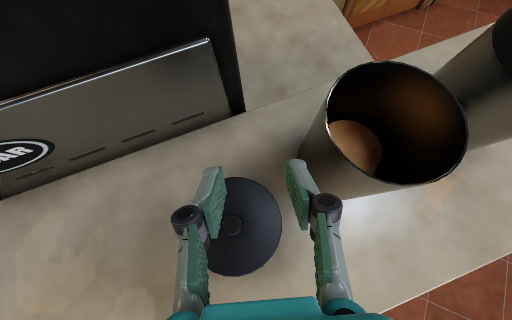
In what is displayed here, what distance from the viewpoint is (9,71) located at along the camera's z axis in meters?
0.16

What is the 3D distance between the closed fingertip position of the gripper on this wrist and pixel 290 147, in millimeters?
179

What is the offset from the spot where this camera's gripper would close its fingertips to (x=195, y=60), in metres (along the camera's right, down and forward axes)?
(-0.063, -0.122, 0.067)

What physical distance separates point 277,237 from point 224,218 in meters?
0.07

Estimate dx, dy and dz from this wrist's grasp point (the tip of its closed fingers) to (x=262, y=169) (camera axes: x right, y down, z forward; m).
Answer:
(0.010, -0.005, 0.158)

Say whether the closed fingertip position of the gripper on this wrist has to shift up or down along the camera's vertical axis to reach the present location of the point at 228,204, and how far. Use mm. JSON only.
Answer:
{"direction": "down", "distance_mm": 38}

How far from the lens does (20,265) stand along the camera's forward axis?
10.50 inches

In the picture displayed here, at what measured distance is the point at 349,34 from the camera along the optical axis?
23.41 inches

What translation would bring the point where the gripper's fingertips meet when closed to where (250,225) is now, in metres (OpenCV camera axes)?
(-0.007, 0.062, 0.108)

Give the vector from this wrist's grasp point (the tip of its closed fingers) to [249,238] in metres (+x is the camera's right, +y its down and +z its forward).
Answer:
(-0.008, 0.077, 0.104)

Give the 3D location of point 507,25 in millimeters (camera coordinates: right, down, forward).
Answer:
(219, -117, 170)

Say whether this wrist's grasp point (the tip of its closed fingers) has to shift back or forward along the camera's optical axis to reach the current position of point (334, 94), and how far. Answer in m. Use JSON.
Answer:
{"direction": "forward", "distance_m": 0.071}

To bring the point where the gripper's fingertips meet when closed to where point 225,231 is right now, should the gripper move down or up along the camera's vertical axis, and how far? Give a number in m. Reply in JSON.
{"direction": "down", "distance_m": 0.063}

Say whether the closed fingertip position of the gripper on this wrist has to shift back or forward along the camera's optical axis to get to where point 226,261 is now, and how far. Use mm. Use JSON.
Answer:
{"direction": "forward", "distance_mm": 98}

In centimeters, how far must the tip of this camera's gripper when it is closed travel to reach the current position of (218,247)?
14.2

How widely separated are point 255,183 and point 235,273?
10.9 centimetres

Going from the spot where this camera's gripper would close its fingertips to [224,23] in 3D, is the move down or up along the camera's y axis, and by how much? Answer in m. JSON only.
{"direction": "up", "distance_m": 0.152}

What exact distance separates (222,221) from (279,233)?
7.2cm

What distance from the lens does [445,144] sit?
0.17 metres

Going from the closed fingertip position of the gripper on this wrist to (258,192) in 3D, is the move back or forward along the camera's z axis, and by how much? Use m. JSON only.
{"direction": "forward", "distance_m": 0.119}
